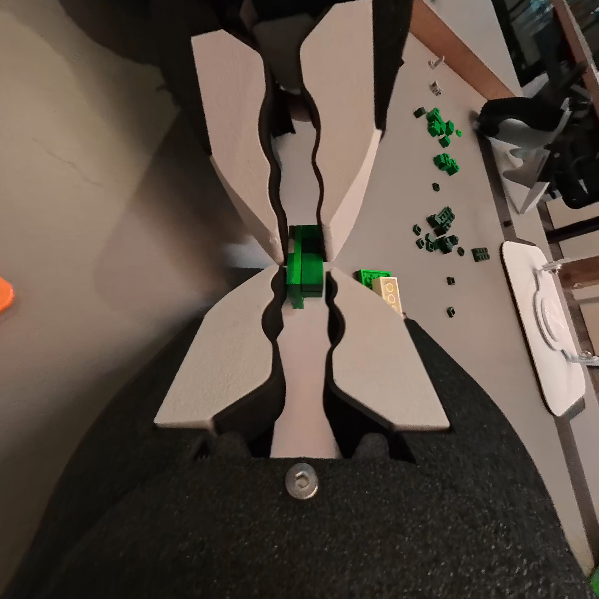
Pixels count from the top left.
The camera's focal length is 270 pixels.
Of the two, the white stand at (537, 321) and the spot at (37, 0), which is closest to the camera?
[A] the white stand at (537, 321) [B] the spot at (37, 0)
B
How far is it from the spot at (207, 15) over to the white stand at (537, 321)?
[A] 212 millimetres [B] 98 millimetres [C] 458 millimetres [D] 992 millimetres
C
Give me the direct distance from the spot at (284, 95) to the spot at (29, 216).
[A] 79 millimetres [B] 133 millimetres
B
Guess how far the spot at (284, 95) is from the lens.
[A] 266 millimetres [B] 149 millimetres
B
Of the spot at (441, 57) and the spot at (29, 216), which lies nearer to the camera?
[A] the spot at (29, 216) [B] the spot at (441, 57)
A
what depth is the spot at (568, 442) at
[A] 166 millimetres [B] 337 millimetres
B
